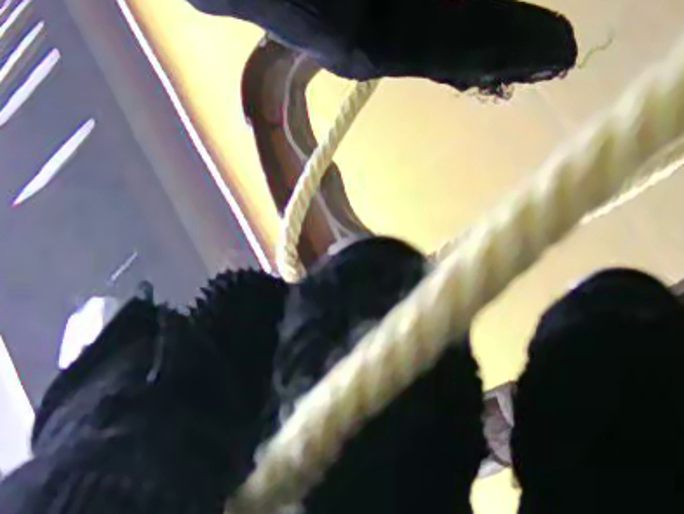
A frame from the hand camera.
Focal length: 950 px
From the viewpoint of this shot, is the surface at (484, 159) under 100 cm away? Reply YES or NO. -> YES.
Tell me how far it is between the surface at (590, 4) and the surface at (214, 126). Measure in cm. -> 20.6 cm.
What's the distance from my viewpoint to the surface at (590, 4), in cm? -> 43.0 cm.
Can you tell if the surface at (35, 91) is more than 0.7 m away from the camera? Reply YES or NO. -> NO.
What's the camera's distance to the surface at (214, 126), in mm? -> 520 mm.
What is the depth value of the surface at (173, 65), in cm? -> 53.8 cm.
